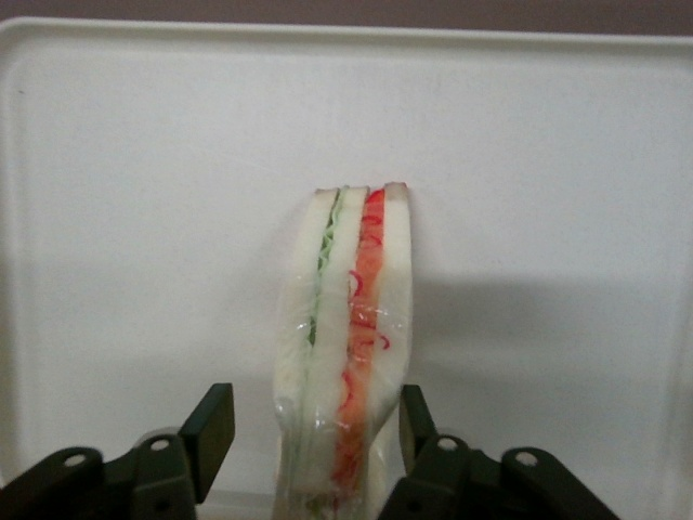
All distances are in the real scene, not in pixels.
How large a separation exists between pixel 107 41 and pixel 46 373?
18.1cm

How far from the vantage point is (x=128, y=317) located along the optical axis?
0.228 metres

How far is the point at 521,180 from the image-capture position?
20.8 centimetres

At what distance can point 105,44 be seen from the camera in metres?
0.210

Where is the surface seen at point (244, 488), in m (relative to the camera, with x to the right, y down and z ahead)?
(-0.060, 0.126, 0.236)

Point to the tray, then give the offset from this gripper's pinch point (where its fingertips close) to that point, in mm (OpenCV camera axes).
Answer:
[130,163], offset (-102, -106, 53)

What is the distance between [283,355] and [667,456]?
0.217 metres

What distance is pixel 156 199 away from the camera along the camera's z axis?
219 millimetres

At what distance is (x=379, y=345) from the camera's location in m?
0.147

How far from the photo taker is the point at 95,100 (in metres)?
0.214

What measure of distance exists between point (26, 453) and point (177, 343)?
11.3 cm

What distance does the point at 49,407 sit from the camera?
0.776 ft

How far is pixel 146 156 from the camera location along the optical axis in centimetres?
21.6

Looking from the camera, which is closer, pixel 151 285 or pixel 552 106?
pixel 552 106

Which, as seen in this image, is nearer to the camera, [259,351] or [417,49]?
[417,49]

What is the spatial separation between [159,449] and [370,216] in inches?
4.62

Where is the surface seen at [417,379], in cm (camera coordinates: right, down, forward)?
(3.6, 6.1, 22.3)

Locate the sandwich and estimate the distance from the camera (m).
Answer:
(348, 303), 0.154 m

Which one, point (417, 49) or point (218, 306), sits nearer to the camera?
point (417, 49)
